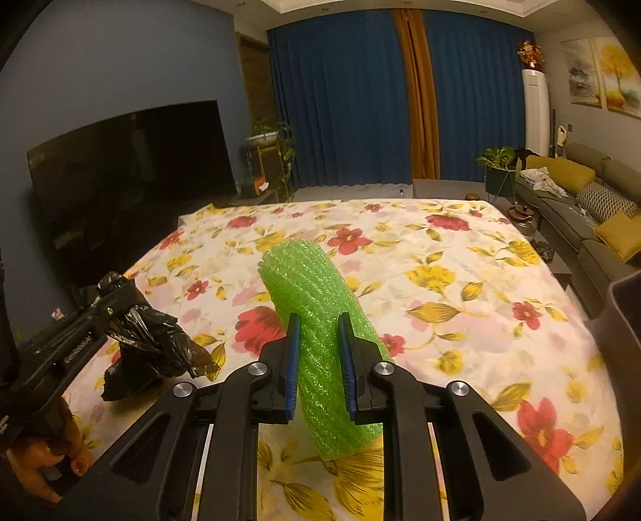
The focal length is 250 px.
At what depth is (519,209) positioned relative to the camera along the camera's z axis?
673 mm

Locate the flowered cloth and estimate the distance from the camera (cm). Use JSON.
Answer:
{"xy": [461, 281], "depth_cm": 25.2}

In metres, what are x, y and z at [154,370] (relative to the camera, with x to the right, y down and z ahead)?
(-0.134, 0.088, 0.154)

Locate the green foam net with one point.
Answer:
[317,321]

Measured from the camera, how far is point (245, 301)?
11.04 inches

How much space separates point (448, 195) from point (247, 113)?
6.432 ft

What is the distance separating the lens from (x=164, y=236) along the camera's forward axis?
1.199 m

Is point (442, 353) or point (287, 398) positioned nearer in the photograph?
point (287, 398)

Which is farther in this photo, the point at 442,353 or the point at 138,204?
the point at 138,204

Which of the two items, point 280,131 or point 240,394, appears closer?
point 240,394

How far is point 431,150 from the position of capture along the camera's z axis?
2.470 m

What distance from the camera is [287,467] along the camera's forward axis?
4.79 inches

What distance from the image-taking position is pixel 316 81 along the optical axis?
2.364 meters

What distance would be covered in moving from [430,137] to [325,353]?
9.864 ft

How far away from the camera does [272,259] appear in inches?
5.37

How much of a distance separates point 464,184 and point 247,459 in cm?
188.6

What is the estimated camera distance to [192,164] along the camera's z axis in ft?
4.337

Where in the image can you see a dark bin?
[627, 305]

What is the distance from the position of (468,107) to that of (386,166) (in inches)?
51.24

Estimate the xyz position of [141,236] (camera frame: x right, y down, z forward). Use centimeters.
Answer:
(-91.9, -13.2, 103.5)
